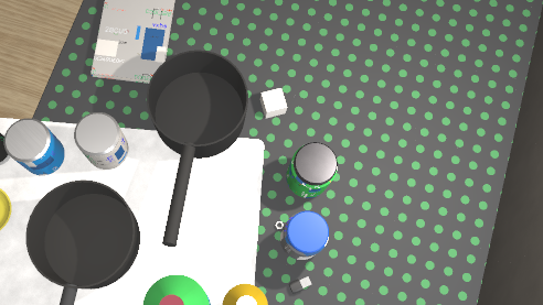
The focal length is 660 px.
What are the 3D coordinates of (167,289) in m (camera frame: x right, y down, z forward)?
(-0.134, 0.176, 0.848)

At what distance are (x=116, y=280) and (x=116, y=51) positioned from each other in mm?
411

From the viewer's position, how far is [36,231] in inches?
41.95

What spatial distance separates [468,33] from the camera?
4.157 ft

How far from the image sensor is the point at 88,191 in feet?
3.65

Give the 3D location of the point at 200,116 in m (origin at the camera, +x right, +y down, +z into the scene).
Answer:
(-0.129, -0.066, 1.182)

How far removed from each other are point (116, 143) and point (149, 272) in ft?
0.75

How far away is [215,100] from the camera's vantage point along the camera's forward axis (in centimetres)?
119.1

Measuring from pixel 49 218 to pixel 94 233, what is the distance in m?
0.08

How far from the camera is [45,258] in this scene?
1.09 metres

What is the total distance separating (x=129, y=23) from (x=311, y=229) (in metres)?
0.51

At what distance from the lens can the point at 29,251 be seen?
1014 mm

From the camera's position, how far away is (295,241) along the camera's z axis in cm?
104.1

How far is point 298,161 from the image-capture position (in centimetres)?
106.3

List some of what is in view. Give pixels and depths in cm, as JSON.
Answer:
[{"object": "can", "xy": [100, 140], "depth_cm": 105.0}, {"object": "jar", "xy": [304, 235], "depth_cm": 104.4}, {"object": "block", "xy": [273, 102], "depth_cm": 116.5}]
